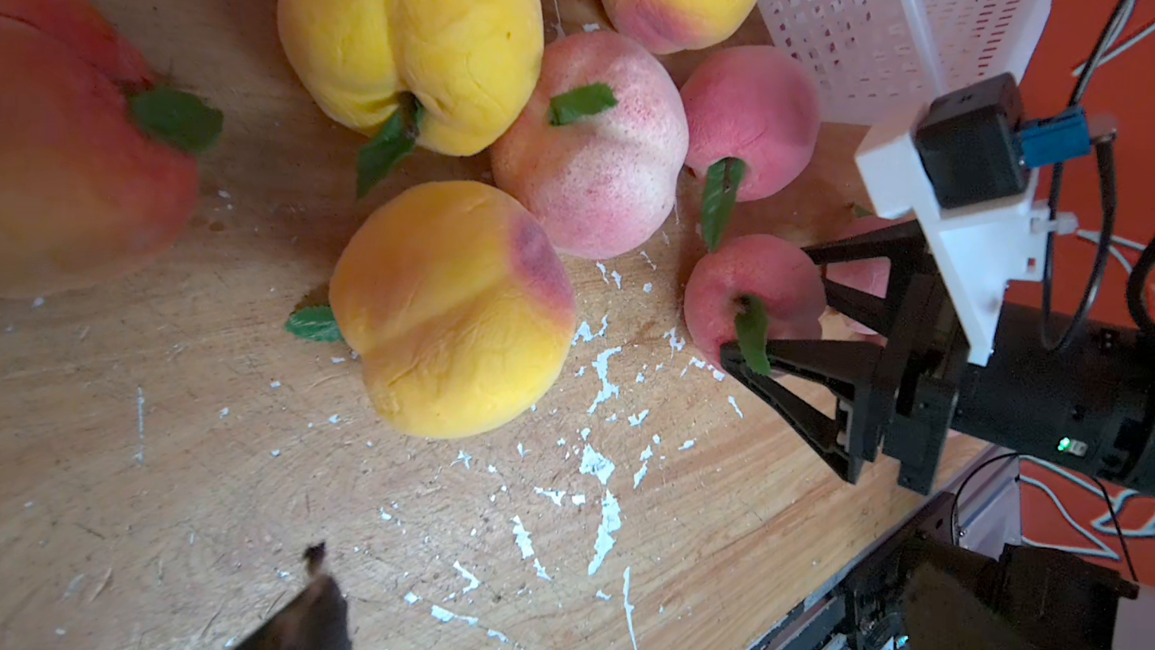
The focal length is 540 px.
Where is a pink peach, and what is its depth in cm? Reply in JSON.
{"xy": [756, 265], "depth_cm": 26.9}
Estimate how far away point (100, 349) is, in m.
0.160
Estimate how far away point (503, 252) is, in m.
0.163
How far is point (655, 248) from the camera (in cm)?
29.5
